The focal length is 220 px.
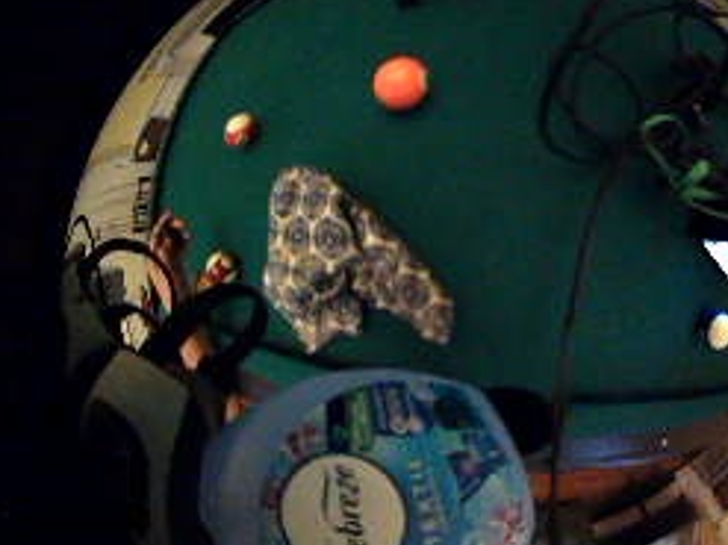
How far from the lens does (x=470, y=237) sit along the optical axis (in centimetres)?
21.8

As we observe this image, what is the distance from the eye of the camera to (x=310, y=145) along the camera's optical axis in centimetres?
29.6

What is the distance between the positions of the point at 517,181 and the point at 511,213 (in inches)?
1.40

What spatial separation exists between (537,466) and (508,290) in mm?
269

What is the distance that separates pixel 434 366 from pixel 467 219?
0.18 metres

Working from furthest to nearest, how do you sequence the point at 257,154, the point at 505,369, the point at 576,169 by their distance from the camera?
the point at 257,154
the point at 505,369
the point at 576,169

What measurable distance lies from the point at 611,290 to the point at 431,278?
0.21m

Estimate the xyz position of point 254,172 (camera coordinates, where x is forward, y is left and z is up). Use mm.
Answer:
(357, 193, 171)

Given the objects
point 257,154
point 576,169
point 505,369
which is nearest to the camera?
point 576,169

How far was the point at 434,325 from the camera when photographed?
0.719 feet

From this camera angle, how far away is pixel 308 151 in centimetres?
29.9

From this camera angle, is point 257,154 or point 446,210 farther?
point 257,154

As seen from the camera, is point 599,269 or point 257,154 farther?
point 257,154

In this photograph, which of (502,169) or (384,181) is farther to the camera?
(384,181)

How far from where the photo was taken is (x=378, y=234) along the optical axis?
0.746ft

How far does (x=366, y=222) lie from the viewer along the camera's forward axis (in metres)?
0.23

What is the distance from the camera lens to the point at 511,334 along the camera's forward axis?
0.21m

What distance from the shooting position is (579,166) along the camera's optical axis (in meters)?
0.15

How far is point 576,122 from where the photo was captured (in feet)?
0.44

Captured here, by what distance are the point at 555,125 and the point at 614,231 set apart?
0.13 m

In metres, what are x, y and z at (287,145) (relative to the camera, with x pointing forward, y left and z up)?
(0.316, 0.125, 0.192)

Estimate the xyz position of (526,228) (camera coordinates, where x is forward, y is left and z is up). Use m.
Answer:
(0.187, -0.162, 0.050)

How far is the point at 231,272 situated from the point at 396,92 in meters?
0.38
